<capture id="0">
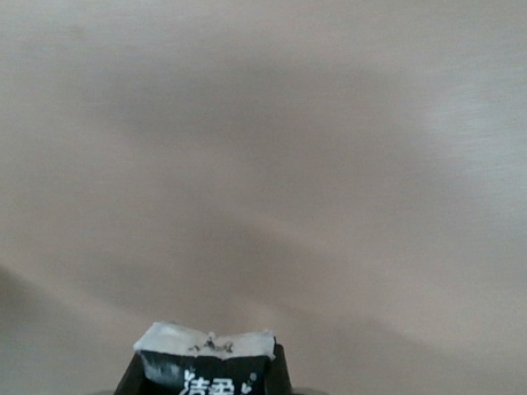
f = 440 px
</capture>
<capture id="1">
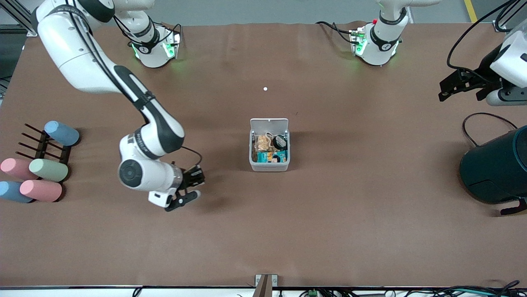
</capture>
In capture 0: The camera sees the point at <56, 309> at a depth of two hundred forty-one millimetres.
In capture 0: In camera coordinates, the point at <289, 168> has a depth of one hundred ninety-eight millimetres.
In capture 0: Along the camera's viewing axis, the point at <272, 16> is one hundred eighty-eight millimetres out.
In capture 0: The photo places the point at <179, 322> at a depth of two hundred twenty-four millimetres.
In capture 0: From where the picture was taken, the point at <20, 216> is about two hundred thirty-five millimetres away.
